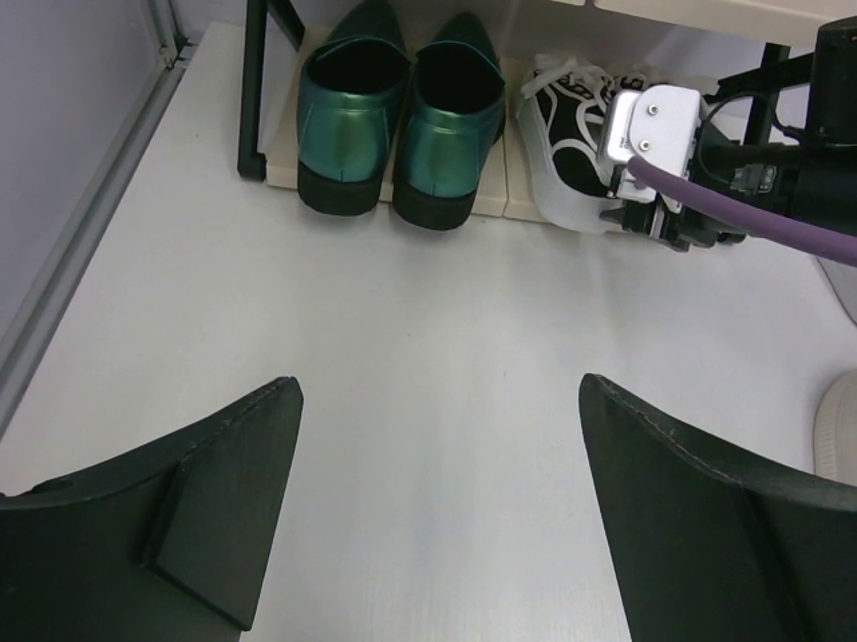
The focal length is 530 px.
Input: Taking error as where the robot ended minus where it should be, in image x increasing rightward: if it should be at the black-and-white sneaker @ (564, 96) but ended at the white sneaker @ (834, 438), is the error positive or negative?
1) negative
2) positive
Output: 2
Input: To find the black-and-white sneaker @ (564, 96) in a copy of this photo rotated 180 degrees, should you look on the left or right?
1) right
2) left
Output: 2
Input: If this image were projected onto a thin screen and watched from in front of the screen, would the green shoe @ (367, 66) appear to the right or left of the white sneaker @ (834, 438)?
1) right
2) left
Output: 2
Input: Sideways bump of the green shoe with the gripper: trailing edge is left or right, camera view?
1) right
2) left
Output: 1
